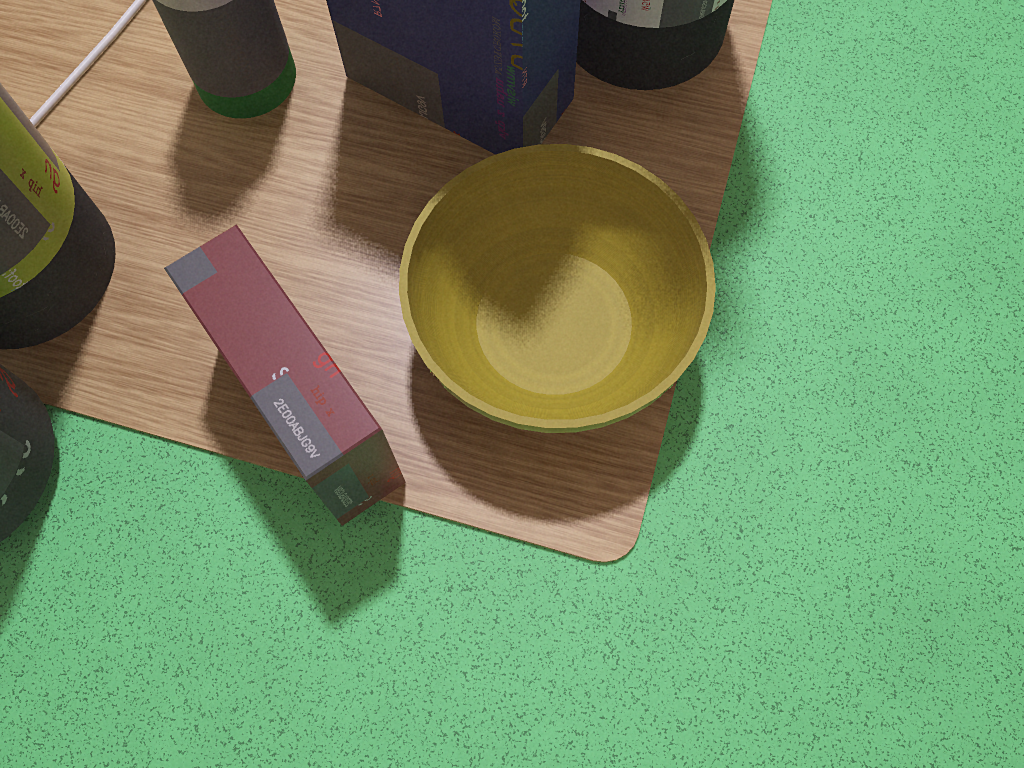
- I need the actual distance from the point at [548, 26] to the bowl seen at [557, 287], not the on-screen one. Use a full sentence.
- From the point at [548, 26] to the bowl seen at [557, 287] it is 9.9 centimeters.
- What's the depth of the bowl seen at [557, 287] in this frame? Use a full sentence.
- Measured from the camera, the bowl seen at [557, 287] is 39.8 centimeters away.
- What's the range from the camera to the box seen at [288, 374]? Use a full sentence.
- The box seen at [288, 374] is at a depth of 32.0 centimeters.
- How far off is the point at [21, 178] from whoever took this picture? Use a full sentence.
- From the viewpoint of this photo, the point at [21, 178] is 33.5 centimeters away.
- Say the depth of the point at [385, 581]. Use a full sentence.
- In camera coordinates, the point at [385, 581] has a depth of 36.4 centimeters.
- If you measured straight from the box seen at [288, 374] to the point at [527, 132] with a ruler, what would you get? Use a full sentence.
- distance from the box seen at [288, 374] to the point at [527, 132] is roughly 15.1 centimeters
